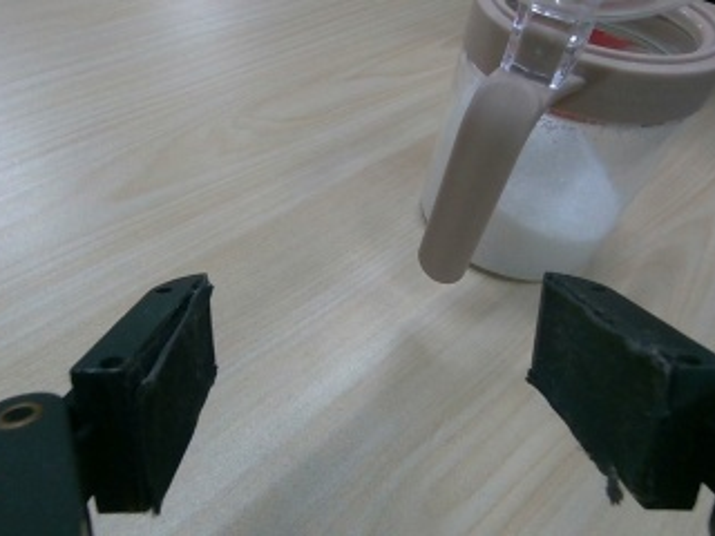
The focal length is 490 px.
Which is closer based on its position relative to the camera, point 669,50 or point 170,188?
point 669,50

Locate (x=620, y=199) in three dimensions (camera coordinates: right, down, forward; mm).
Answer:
(94, -24, 177)

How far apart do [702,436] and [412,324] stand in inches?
4.59

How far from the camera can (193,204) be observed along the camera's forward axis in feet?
0.696

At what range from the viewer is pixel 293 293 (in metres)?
0.187

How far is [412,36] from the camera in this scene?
1.143 ft

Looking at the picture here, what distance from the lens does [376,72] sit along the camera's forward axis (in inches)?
12.12

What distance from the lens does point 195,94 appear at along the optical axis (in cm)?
27.0

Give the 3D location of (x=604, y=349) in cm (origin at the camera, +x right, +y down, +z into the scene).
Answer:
(4.0, 1.3, 8.0)

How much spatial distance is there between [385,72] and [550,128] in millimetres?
184

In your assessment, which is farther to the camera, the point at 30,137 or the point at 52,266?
the point at 30,137

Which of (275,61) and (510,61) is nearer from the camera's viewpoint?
(510,61)

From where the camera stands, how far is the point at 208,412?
0.152m

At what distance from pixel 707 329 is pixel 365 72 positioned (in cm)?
22.8

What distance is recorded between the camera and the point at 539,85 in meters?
0.128

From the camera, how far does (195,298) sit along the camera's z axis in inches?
3.41

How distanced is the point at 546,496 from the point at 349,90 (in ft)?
0.767

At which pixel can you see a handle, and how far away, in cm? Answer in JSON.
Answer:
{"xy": [474, 177], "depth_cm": 13.7}
